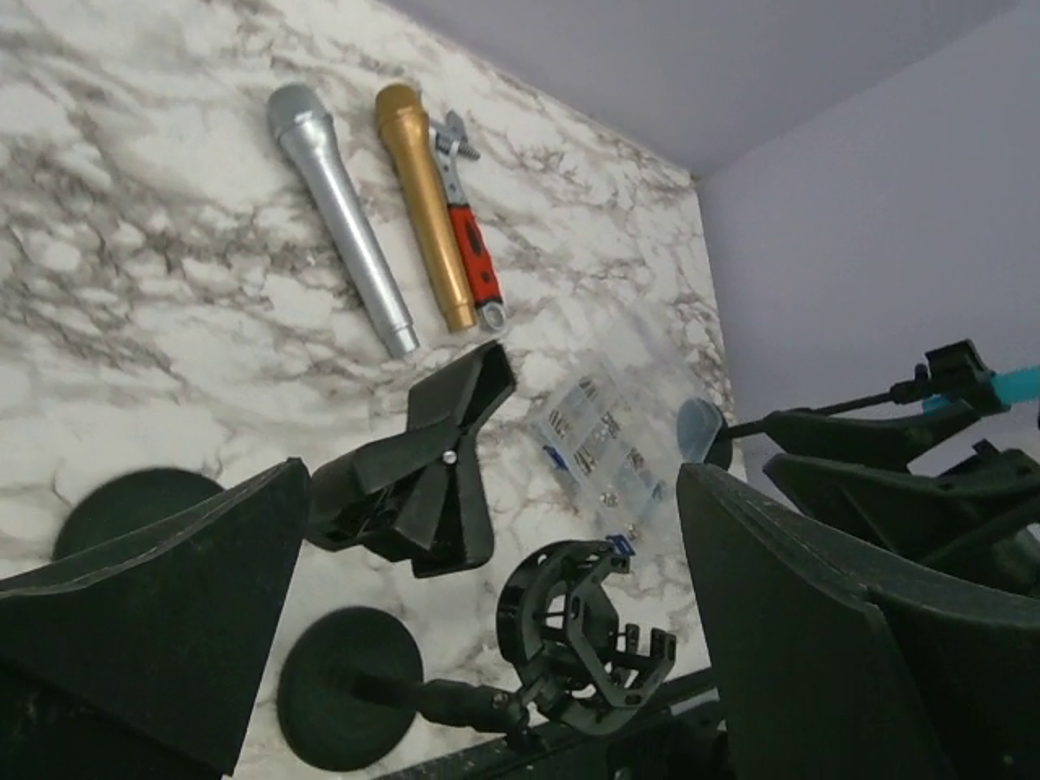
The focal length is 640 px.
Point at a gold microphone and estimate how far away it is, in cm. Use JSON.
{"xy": [402, 121], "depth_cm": 57.5}
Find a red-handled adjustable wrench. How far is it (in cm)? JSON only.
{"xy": [449, 142], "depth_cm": 64.5}
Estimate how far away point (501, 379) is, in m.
0.205
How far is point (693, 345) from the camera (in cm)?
89.5
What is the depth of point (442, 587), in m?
0.533
